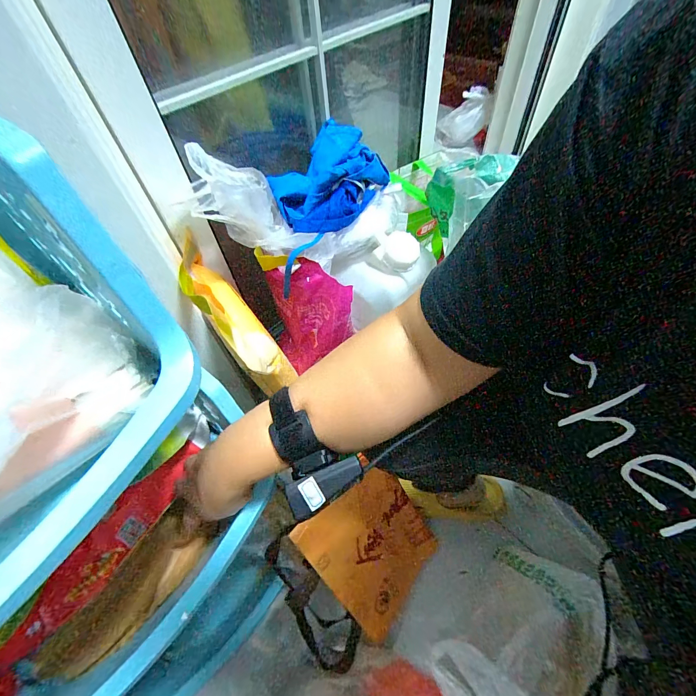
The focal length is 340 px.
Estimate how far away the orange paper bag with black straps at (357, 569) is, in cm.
59.3
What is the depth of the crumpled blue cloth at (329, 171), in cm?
60.6
